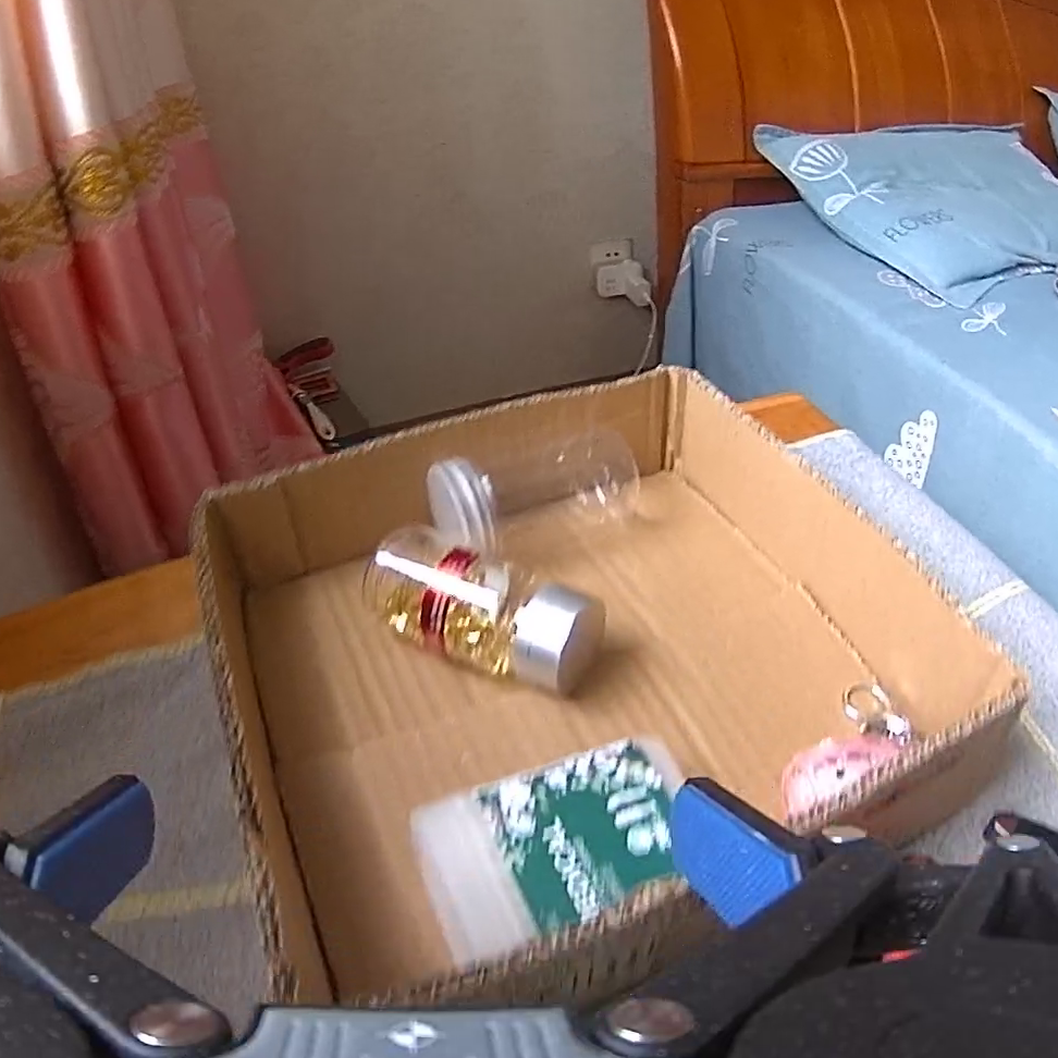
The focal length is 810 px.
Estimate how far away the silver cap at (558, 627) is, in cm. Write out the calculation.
Actual span ≈ 3.8 cm
Opposite edges: (534, 685), (574, 591)
Span in pixels = √((574 - 534)² + (685 - 591)²) = 102 px
Distance = focal length · actual span / span in pixels = 810 · 3.8 / 102 = 30.2 cm
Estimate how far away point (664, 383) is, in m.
0.40
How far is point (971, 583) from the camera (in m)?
0.35
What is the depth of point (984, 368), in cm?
71.2
